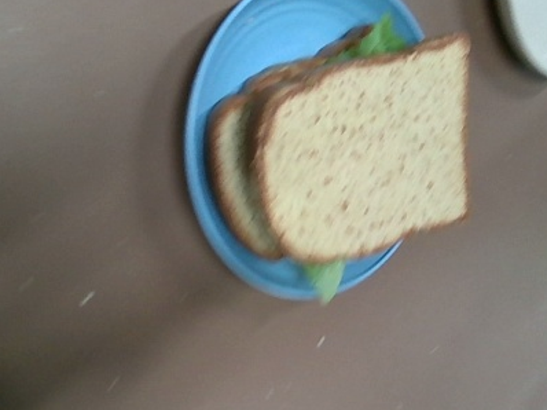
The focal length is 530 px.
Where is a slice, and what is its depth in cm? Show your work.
Pixel: (360, 164)
Opposite edges: (349, 61), (394, 241)
Size in pixels = √((394 - 349)² + (241 - 61)²) = 186 px
Real size ≈ 11.1 cm
Depth = focal length × real size / size in pixels = 530 × 11.1 / 186 = 31.6 cm
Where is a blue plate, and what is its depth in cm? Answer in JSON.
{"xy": [305, 7], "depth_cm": 32.0}
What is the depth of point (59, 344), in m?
0.29
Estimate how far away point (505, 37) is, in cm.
43.8
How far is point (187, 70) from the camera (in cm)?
29.6
